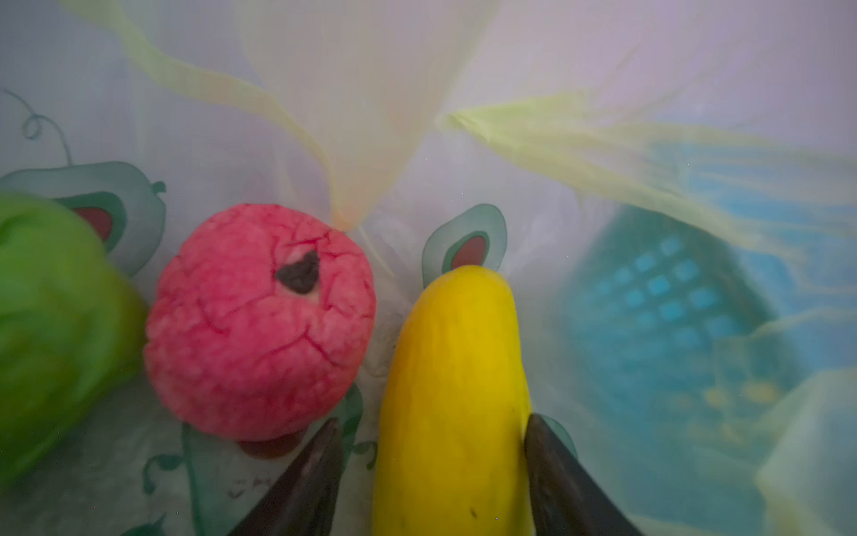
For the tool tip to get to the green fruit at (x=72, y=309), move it 9.0 cm to the left, 4.3 cm up and 0.3 cm forward.
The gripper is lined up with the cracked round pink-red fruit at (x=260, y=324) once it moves 4.3 cm to the left and 3.9 cm up.
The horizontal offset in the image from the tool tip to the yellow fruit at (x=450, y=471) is 0.6 cm to the right.
